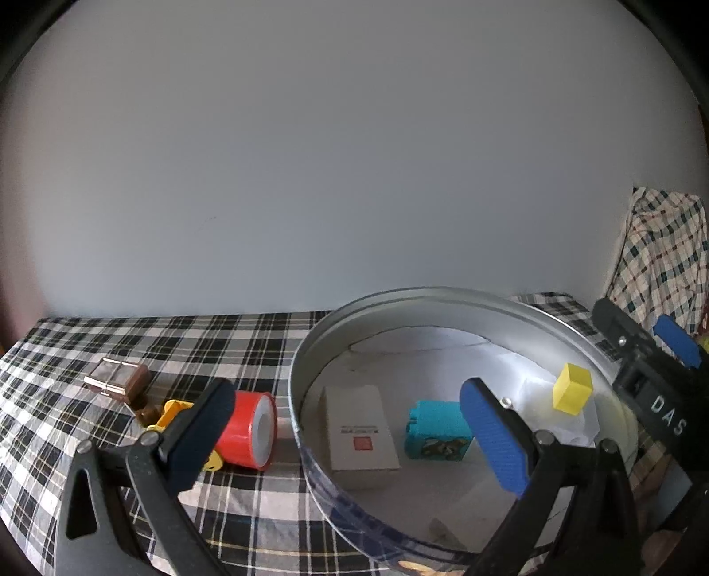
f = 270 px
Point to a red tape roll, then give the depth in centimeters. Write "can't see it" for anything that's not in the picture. column 251, row 430, 13.8 centimeters
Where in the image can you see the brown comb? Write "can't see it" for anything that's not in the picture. can't see it
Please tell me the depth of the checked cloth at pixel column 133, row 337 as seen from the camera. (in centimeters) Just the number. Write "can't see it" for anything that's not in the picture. 29.2
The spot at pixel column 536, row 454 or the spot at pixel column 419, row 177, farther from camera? spot at pixel column 419, row 177
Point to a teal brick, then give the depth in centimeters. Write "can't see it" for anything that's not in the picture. column 437, row 430, 15.1 centimeters
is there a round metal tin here Yep.
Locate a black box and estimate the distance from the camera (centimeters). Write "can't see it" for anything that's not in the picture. can't see it
